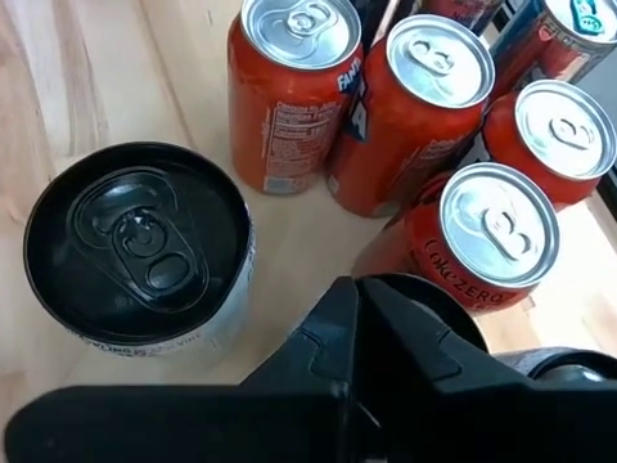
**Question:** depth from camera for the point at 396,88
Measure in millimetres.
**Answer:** 185

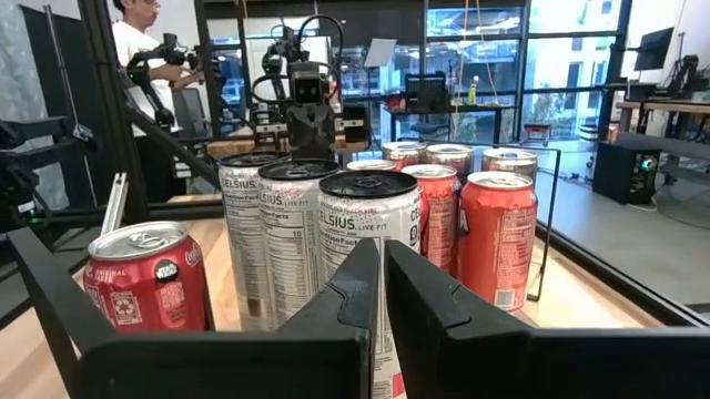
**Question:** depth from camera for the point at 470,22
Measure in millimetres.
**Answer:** 4527

